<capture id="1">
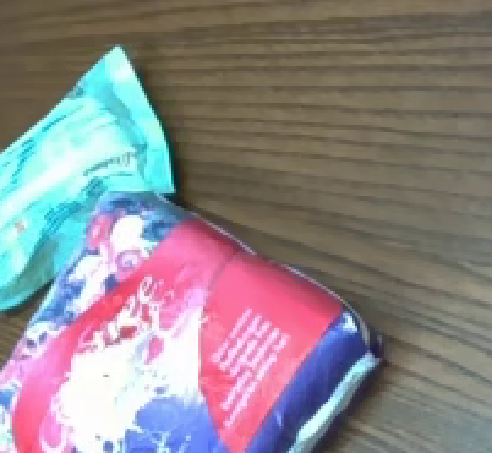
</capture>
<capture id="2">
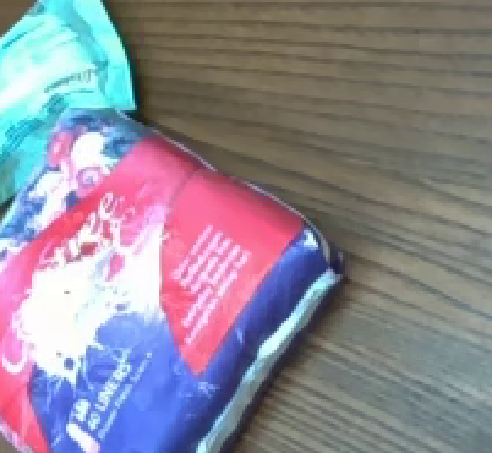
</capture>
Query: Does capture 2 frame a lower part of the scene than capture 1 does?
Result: Yes.
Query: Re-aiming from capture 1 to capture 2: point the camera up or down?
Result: Down.
